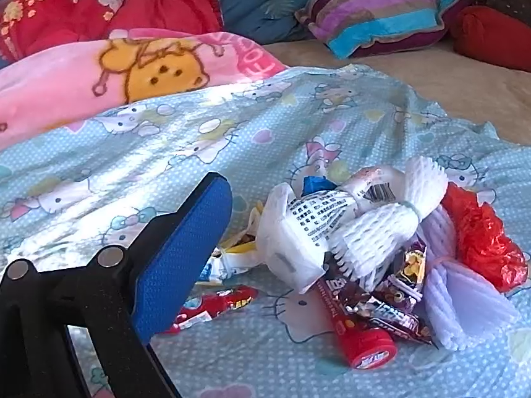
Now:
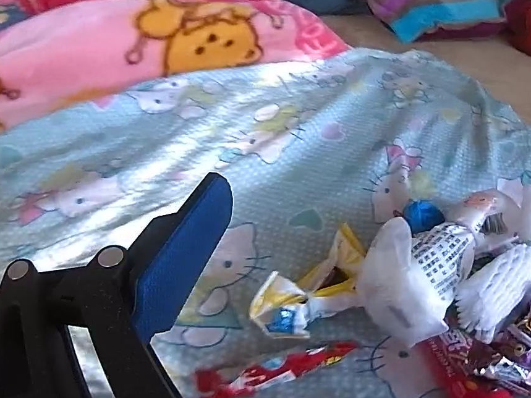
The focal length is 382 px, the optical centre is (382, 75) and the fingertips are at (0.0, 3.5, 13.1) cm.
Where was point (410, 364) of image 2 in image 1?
[307, 311]
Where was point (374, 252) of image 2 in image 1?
[264, 211]
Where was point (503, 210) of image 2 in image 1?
[389, 180]
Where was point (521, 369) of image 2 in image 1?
[397, 312]
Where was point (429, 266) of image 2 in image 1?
[302, 217]
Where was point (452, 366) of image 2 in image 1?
[335, 308]
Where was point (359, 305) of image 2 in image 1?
[263, 261]
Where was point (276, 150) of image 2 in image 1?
[212, 152]
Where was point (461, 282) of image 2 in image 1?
[333, 232]
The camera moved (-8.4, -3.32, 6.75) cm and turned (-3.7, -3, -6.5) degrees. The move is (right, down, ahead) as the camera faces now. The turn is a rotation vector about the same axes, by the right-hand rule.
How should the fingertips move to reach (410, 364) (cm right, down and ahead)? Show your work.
In image 1: (307, 311)
Lens distortion: too large to triangulate
Depth by eye ≈ 20.2 cm
Right of the camera ≈ 1.9 cm
Down from the camera ≈ 19.5 cm
From the fingertips = (right, down, depth) − fingertips = (1.9, 19.5, 20.2) − (0.0, 3.5, 13.1) = (1.9, 16.0, 7.1) cm
Would the fingertips close on that exact spot? no
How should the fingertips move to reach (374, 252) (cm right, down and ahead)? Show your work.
In image 1: (264, 211)
Lens distortion: too large to triangulate
Depth by eye ≈ 22.2 cm
Right of the camera ≈ -0.5 cm
Down from the camera ≈ 11.1 cm
From the fingertips = (right, down, depth) − fingertips = (-0.5, 11.1, 22.2) − (0.0, 3.5, 13.1) = (-0.5, 7.6, 9.1) cm
Would the fingertips close on that exact spot? no
